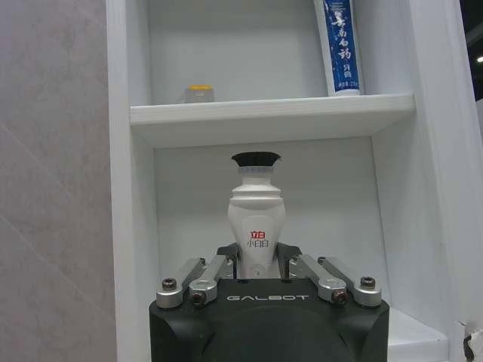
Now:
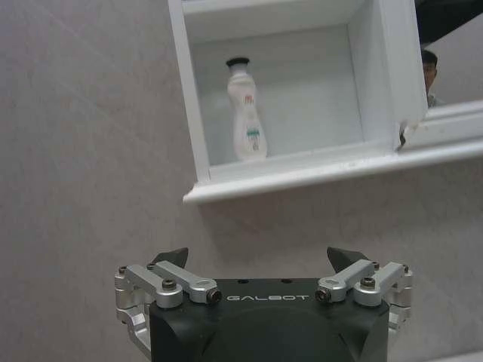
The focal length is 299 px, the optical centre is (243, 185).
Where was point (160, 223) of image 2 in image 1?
out of view
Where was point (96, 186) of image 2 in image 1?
out of view
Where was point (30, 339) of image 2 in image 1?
out of view
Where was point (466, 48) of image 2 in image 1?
out of view
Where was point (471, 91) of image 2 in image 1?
out of view
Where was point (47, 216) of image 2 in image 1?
out of view
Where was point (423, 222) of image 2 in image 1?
out of view
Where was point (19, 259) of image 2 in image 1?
out of view
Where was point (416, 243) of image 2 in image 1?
out of view
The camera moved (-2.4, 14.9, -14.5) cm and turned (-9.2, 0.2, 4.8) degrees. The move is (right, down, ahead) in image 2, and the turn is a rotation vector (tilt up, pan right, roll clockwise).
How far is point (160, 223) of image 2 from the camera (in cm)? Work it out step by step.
Match in image 1: out of view, so can't triangulate
Estimated depth ≈ 39.5 cm
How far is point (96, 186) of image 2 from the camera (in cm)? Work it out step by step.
Match in image 1: out of view, so can't triangulate
Estimated depth ≈ 38.9 cm
